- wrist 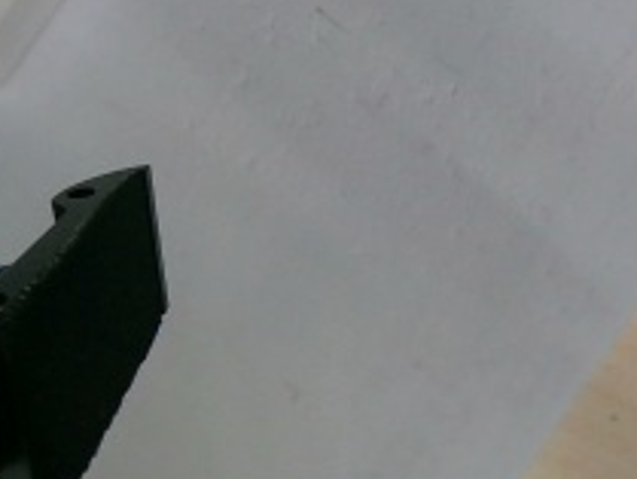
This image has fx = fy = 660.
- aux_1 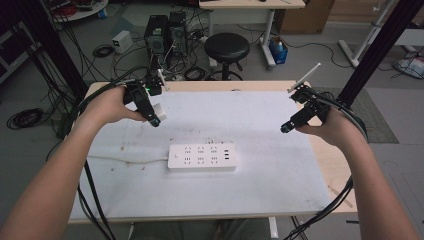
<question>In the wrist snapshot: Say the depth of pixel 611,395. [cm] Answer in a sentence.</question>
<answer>It's about 31 cm away.</answer>
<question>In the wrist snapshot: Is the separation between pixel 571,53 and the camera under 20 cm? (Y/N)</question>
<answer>N</answer>
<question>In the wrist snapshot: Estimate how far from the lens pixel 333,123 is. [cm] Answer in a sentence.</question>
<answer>The camera is 28 cm from pixel 333,123.</answer>
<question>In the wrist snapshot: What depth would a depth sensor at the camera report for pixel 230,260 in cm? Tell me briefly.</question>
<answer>Somewhere near 28 cm.</answer>
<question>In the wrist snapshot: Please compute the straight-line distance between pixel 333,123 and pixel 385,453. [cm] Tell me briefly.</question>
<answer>Roughly 14 cm.</answer>
